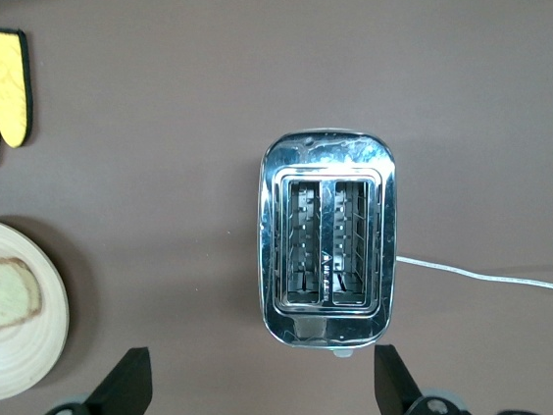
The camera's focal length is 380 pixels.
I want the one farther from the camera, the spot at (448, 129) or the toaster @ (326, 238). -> the spot at (448, 129)
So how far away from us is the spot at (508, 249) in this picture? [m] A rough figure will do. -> around 0.57 m
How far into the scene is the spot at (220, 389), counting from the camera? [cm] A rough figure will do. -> around 62 cm
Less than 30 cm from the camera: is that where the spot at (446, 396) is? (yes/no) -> no
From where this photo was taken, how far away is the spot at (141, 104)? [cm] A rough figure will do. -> around 60 cm
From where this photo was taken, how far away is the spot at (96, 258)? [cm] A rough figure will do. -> around 63 cm
